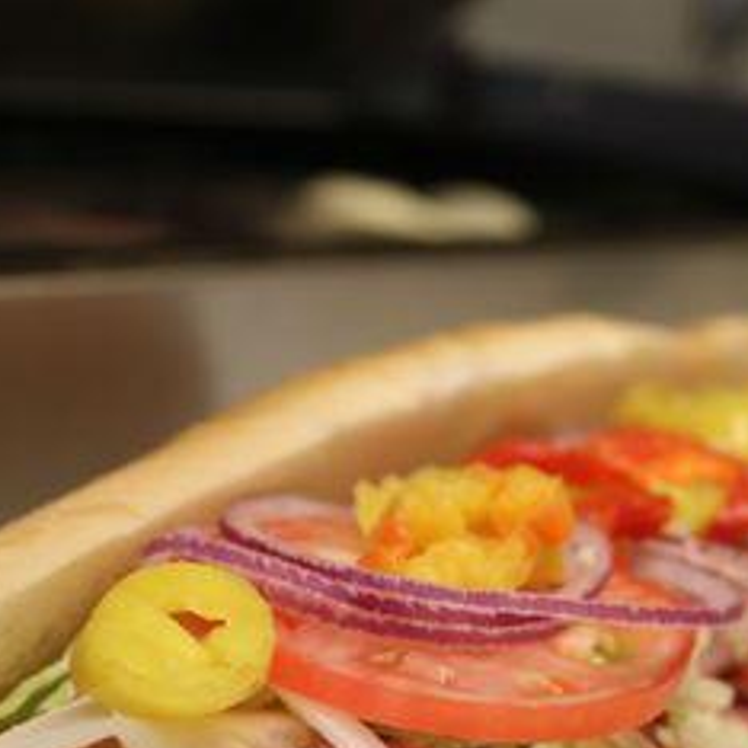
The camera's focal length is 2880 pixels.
viewer distance to the italian sub sandwich	39.7 cm
viewer distance to the point at [52, 589]	42.9 cm
viewer distance to the point at [103, 346]	59.5 cm
viewer distance to the point at [183, 353]	61.8 cm
viewer distance to the toasted bun near [59, 586]	43.1 cm
viewer distance to the red onion ring near [439, 602]	41.0 cm
estimated 3D distance, the toasted bun near [59, 586] to the red onion ring near [439, 602]	6.2 cm
depth reading for the point at [305, 621]	41.1 cm
